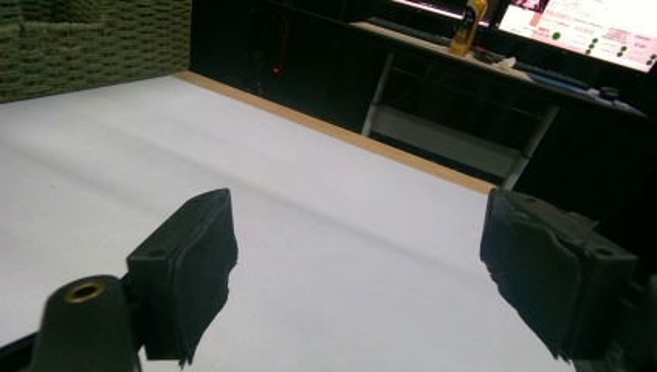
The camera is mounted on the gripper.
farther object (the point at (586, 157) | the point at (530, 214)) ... the point at (586, 157)
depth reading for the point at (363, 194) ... 0.4 m
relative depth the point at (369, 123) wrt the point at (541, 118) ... 0.3 m
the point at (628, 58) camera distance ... 1.3 m
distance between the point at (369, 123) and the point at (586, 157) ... 1.3 m
